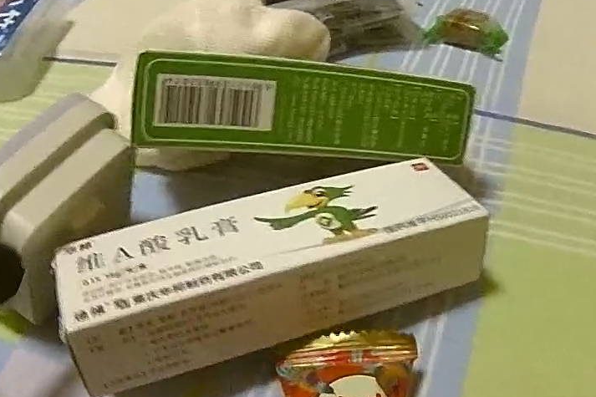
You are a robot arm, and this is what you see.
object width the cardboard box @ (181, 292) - 4.4 centimetres
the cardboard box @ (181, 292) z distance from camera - 15.7 centimetres
